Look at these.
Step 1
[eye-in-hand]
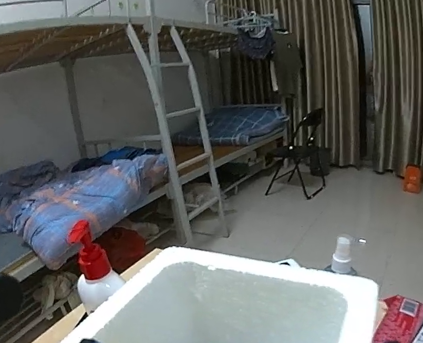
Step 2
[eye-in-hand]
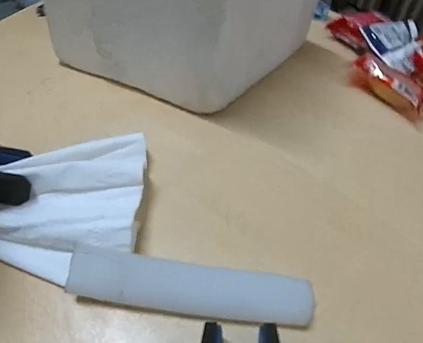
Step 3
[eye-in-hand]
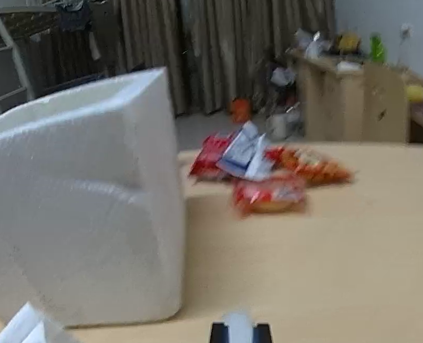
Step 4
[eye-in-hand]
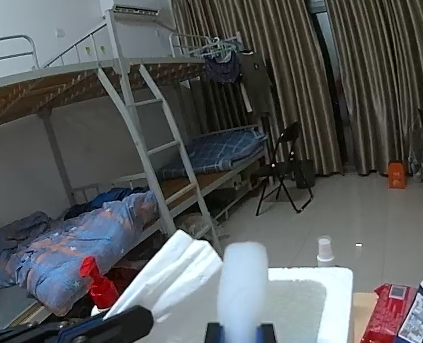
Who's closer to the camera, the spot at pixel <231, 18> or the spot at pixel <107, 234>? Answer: the spot at pixel <107, 234>
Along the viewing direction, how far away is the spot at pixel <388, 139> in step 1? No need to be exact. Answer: 3.1 m
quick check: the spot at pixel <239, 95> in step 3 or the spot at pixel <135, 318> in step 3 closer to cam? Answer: the spot at pixel <135, 318> in step 3
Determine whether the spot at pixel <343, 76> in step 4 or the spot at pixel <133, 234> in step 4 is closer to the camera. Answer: the spot at pixel <133, 234> in step 4
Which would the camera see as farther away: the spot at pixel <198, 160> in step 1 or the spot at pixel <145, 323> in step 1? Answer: the spot at pixel <198, 160> in step 1
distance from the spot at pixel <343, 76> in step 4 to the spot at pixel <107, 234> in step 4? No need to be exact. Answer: 2.8 m
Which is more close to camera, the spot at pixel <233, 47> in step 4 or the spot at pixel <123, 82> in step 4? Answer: the spot at pixel <123, 82> in step 4
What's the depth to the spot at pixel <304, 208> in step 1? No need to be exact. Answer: 2.5 m
